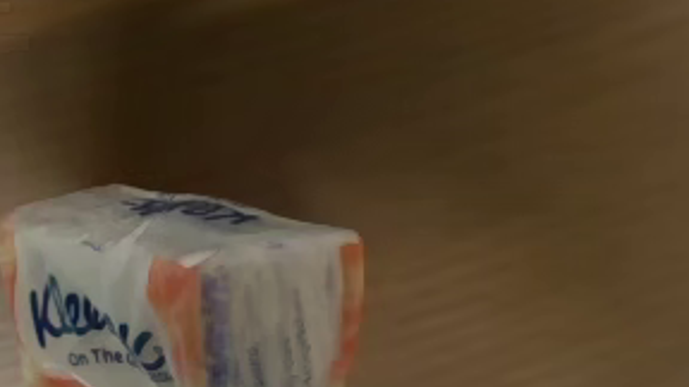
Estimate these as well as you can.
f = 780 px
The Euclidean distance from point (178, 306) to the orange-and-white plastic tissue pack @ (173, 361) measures 0.007 m.
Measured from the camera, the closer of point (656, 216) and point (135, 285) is point (135, 285).
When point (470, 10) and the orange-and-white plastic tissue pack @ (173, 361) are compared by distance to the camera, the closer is the orange-and-white plastic tissue pack @ (173, 361).
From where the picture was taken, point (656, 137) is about 0.219 m away.
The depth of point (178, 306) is 0.085 m.
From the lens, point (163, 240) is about 0.095 m away.
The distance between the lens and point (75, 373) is 0.112 m.
